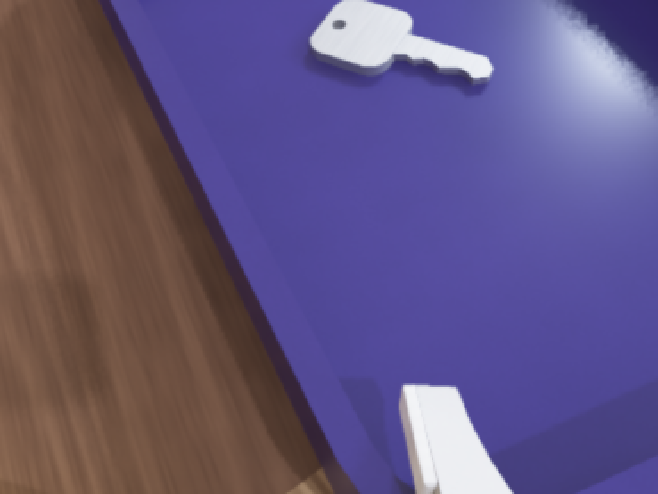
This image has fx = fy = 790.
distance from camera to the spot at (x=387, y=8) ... 21.8 cm.
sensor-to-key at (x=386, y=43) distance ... 21.0 cm.
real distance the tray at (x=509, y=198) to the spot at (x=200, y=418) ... 8.5 cm.
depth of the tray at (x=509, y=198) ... 18.4 cm.
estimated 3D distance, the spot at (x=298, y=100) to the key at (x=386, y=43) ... 2.8 cm.
